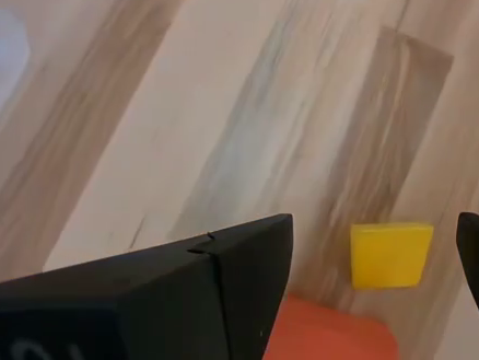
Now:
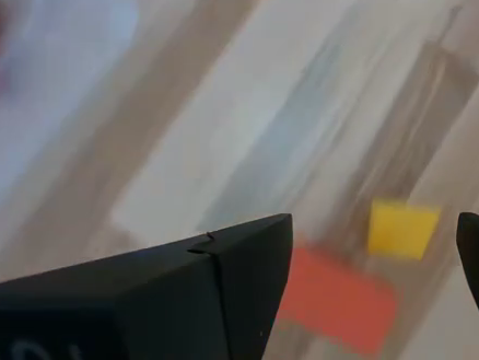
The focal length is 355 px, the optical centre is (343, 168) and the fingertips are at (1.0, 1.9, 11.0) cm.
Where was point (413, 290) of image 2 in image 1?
[415, 325]
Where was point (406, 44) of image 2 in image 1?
[360, 33]
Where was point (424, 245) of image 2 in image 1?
[419, 269]
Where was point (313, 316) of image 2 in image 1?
out of view
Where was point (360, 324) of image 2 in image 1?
out of view
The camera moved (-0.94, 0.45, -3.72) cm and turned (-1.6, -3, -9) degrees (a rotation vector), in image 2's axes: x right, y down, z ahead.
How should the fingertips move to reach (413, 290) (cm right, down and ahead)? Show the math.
Match in image 1: (415, 325)
Lens distortion: small
Corrected for the turn = (415, 325) rotated by (1.6, 3, 9) degrees = (409, 326)
Parallax in y = 326 - 290 = 36 px
Pixels from centre = 326 - 168 = 158 px
Depth = (focal length · move down - pixels from centre · move ahead) / parallax = (355 · 0.45 - 158 · (-3.72)) / 36 = (159.75 - (-587.76)) / 36 = 747.51 / 36 = 20.8 cm
Right of the camera = (x - centre x) · depth / focal length = (413 - 343) · 20.8 / 355 = 4.1 cm
Down from the camera = (y - centre y) · depth / focal length = (290 - 168) · 20.8 / 355 = 7.1 cm
Offset = (right, down, depth) - fingertips = (4.1, 7.1, 20.8) - (1.0, 1.9, 11.0) = (3.1, 5.2, 9.8) cm
Would the fingertips close on that exact spot? no
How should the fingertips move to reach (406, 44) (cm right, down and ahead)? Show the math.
Match in image 1: (360, 33)
Lens distortion: small
Corrected for the turn = (360, 33) rotated by (1.6, 3, 9) degrees = (401, 27)
Parallax in y = 27 - 44 = -17 px
Pixels from centre = 27 - 168 = -141 px
Depth = (focal length · move down - pixels from centre · move ahead) / parallax = (355 · 0.45 - (-141) · (-3.72)) / (-17) = (159.75 - 524.52) / (-17) = -364.77 / (-17) = 21.5 cm
Right of the camera = (x - centre x) · depth / focal length = (406 - 343) · 21.5 / 355 = 3.8 cm
Down from the camera = (y - centre y) · depth / focal length = (44 - 168) · 21.5 / 355 = -7.5 cm
Offset = (right, down, depth) - fingertips = (3.8, -7.5, 21.5) - (1.0, 1.9, 11.0) = (2.8, -9.4, 10.5) cm
Would the fingertips close on that exact spot? no
